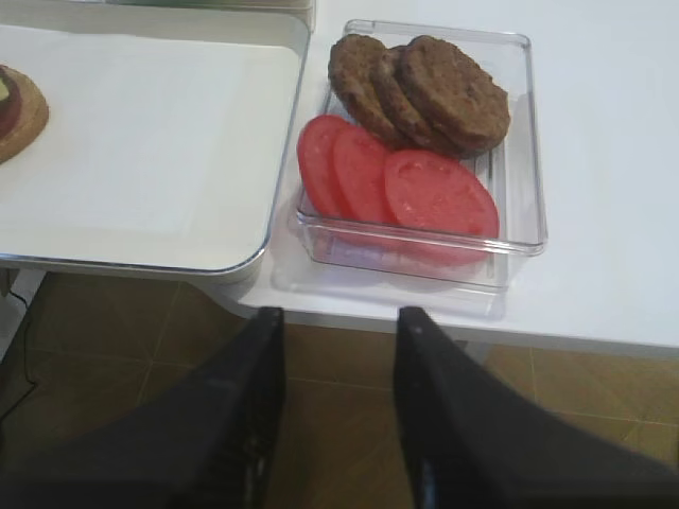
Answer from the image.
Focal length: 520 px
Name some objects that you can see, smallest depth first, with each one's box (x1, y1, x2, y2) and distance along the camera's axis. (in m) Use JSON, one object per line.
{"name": "red tomato slice", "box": [297, 115, 350, 217], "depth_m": 0.298}
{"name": "red tomato slice", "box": [333, 125, 395, 224], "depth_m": 0.308}
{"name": "red tomato slice", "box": [385, 151, 499, 264], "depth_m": 0.318}
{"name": "brown meat patty", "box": [371, 47, 468, 158], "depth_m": 0.327}
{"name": "brown meat patty", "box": [329, 34, 412, 148], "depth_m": 0.338}
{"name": "brown meat patty", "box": [400, 36, 510, 153], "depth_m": 0.342}
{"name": "red tomato slice", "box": [0, 69, 22, 139], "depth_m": 0.351}
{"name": "clear plastic container", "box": [296, 20, 547, 293], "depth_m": 0.359}
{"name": "partially assembled burger", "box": [0, 65, 49, 163], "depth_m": 0.363}
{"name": "white tray", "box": [0, 0, 309, 282], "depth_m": 0.366}

